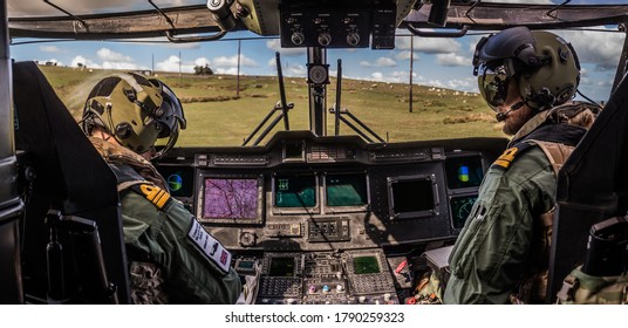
- Depth to the flight suit sleeve at 499,232, please. Tell me briefly.
- Somewhere near 1.62 m.
- At what distance from the camera does the green flight helmet at 526,67 appear? Tell me briefly.
- About 1.86 m.
- please estimate depth for the co-pilot wearing helmet at 521,168
Tell me briefly.
- About 1.64 m.
